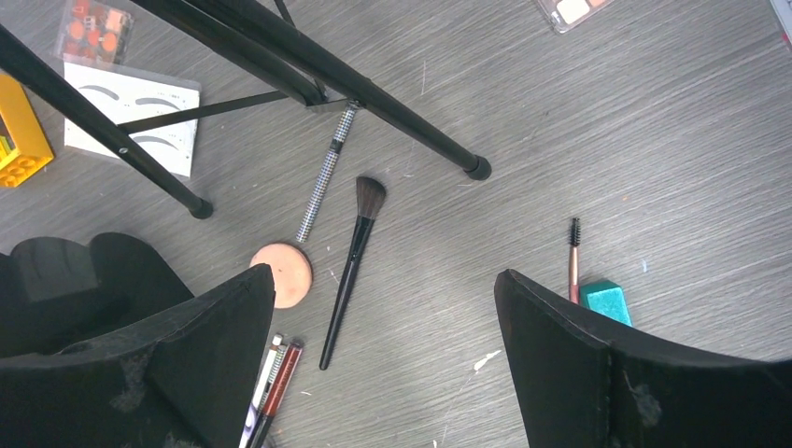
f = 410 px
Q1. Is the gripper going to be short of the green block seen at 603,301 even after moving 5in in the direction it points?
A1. no

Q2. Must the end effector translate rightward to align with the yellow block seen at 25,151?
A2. no

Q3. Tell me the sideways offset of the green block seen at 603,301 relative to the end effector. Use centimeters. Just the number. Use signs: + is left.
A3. -15.7

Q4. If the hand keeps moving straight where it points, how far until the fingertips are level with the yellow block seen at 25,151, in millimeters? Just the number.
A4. 233

